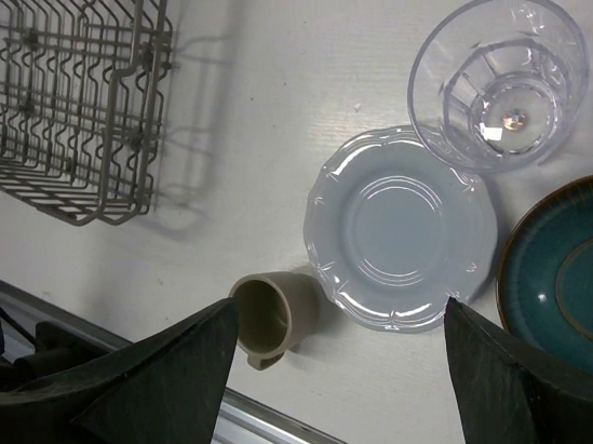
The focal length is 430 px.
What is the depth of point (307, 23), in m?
0.347
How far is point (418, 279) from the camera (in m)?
0.311
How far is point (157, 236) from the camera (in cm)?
46.1
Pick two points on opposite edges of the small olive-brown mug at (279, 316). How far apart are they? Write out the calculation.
Physical size ~ 6.0 cm
Opposite edges: (271, 273), (286, 350)
Apparent size = sqrt((286 - 271)**2 + (350 - 273)**2) = 78 px
